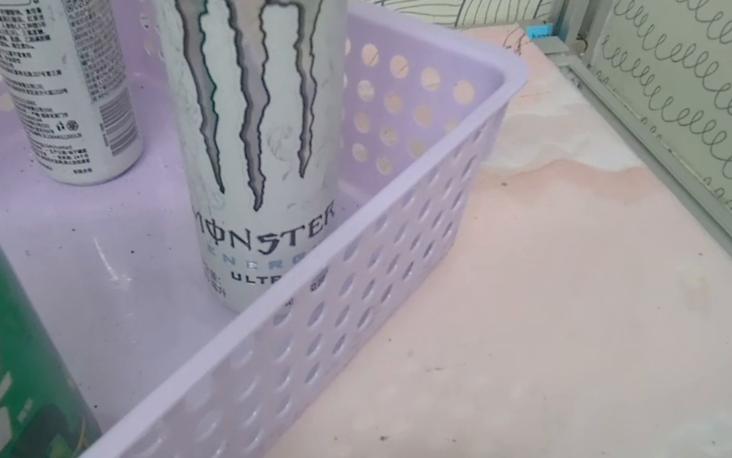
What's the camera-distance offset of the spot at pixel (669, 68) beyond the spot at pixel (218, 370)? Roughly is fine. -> 12 inches.
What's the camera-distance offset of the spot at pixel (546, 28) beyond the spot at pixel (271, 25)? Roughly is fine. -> 13 inches.
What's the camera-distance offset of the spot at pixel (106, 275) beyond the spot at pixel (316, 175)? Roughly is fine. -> 2 inches.
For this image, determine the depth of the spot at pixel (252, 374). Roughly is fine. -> 5 inches.
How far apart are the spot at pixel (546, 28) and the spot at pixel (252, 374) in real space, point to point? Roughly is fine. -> 16 inches.
